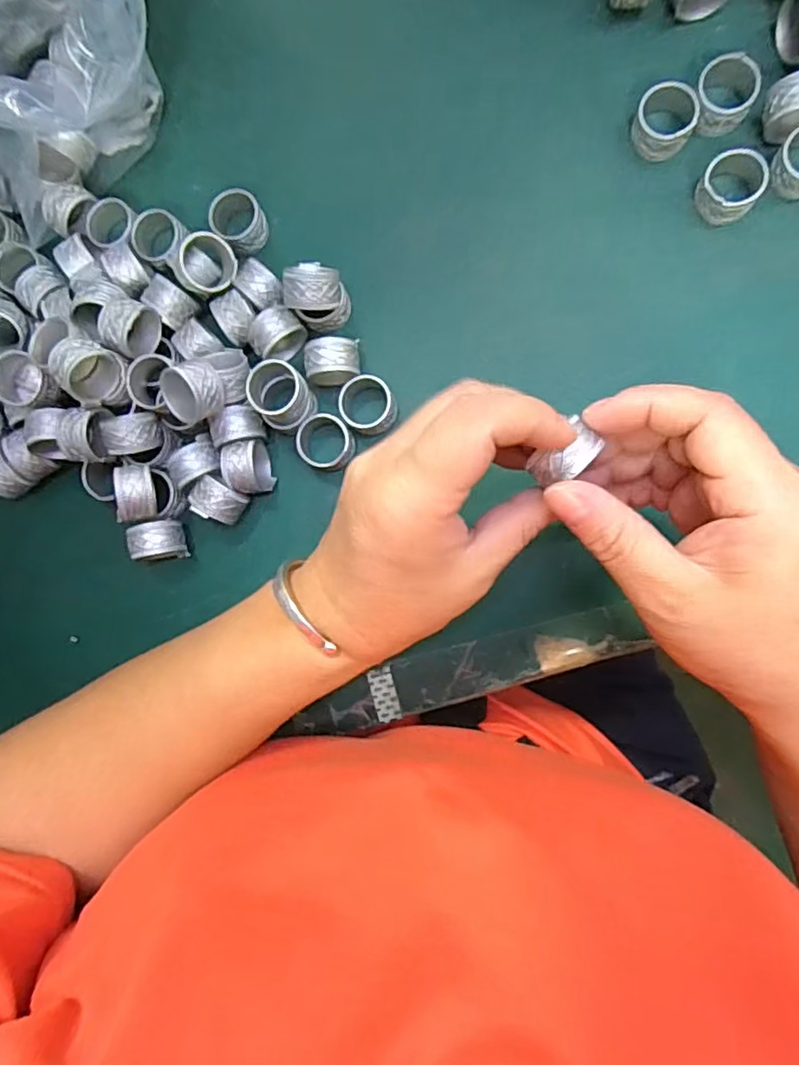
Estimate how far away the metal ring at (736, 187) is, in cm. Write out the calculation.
Edges: (730, 149), (730, 224)
Real size ≈ 3.6 cm
Size in pixels = 224 - 149 = 75 px
Focal length ≈ 600 px
Depth = focal length · real size / size in pixels = 600 · 3.6 / 75 = 28.8 cm
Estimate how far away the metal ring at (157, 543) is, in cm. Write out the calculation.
Edges: (126, 543), (186, 538)
Real size ≈ 3.2 cm
Size in pixels = √((186 - 126)² + (543 - 538)²) = 60 px
Depth = focal length · real size / size in pixels = 600 · 3.2 / 60 = 32.0 cm
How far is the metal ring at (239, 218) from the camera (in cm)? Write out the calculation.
Edges: (239, 188), (239, 255)
Real size ≈ 3.6 cm
Size in pixels = 255 - 188 = 67 px
Depth = focal length · real size / size in pixels = 600 · 3.6 / 67 = 32.2 cm
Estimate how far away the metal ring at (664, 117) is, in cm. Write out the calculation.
Edges: (664, 81), (664, 162)
Real size ≈ 3.9 cm
Size in pixels = 162 - 81 = 81 px
Depth = focal length · real size / size in pixels = 600 · 3.9 / 81 = 28.9 cm
